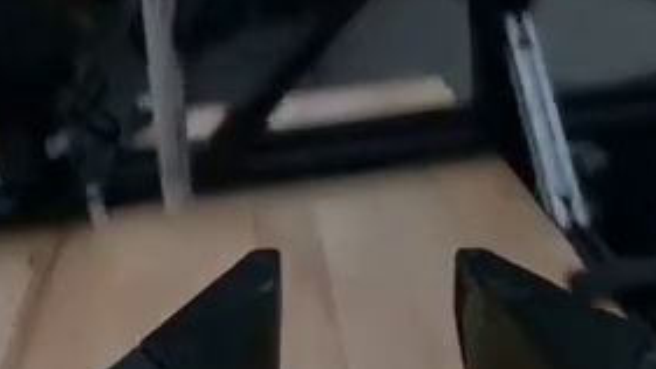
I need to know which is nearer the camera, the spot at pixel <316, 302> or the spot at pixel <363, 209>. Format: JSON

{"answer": "spot at pixel <316, 302>"}

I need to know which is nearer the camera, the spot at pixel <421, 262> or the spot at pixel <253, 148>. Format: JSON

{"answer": "spot at pixel <421, 262>"}

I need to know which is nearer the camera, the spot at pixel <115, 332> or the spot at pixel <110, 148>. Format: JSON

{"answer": "spot at pixel <115, 332>"}

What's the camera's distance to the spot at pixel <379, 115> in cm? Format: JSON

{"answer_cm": 63.1}

